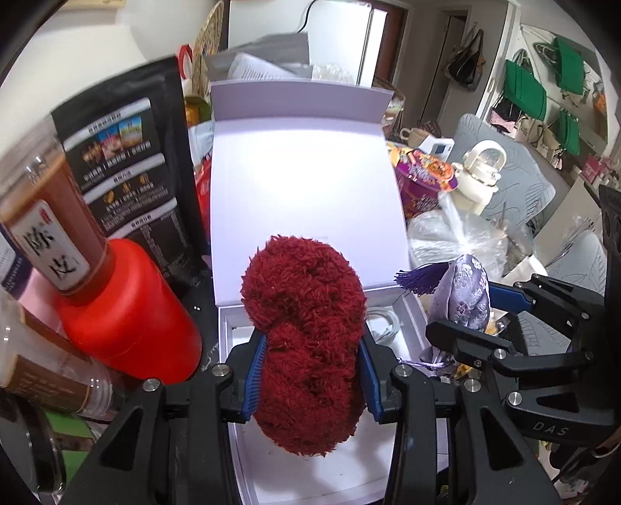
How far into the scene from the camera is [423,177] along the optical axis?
0.34 meters

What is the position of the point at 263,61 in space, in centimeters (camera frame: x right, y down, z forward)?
(-7.3, -32.2, 27.3)

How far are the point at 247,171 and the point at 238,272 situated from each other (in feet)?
0.36

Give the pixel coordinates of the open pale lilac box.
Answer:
[303,478]

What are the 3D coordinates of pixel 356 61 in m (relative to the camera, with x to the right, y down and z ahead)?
(0.158, -0.676, 0.576)

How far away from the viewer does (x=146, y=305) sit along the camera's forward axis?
0.452 ft

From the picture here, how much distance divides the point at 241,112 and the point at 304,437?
31.0cm

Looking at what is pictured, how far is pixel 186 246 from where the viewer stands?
0.24 meters

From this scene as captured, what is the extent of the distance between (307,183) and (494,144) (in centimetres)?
37.6

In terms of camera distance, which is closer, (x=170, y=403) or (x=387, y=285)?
(x=170, y=403)

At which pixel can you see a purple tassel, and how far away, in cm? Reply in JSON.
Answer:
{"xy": [417, 278], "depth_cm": 17.8}

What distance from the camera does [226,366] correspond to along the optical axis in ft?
0.25

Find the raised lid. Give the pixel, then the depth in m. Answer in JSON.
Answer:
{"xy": [307, 171], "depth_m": 0.253}

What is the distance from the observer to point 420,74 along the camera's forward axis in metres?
2.03

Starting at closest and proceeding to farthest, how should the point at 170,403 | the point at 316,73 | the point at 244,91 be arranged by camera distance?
1. the point at 170,403
2. the point at 244,91
3. the point at 316,73

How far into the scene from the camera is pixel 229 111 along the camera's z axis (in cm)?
23.4

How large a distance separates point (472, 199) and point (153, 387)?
0.52m

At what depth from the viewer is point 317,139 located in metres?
0.26

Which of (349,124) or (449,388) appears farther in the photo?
(349,124)

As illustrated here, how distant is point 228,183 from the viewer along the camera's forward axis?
236mm
